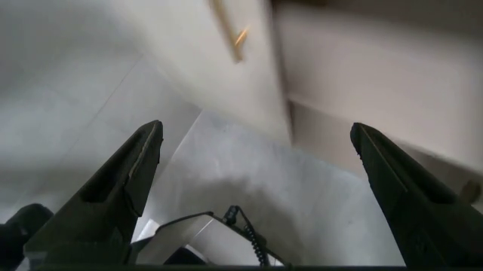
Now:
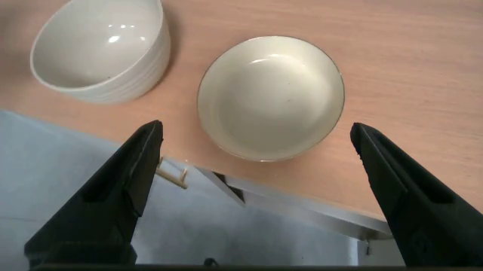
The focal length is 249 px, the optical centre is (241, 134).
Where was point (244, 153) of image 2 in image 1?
out of view
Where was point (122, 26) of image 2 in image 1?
out of view
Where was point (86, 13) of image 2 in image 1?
out of view
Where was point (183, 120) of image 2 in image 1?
out of view
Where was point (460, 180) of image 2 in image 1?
out of view
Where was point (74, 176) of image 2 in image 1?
[133, 51]
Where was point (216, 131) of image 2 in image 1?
out of view
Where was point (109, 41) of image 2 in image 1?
out of view
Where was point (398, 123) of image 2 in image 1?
out of view
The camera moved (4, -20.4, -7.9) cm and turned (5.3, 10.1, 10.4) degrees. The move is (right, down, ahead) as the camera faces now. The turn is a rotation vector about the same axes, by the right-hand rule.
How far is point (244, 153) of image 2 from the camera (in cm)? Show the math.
Match in image 1: out of view, so can't triangulate
Depth by eye ≈ 24.3 cm
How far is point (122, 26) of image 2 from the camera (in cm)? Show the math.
Match in image 1: out of view, so can't triangulate
Depth by eye ≈ 31.7 cm
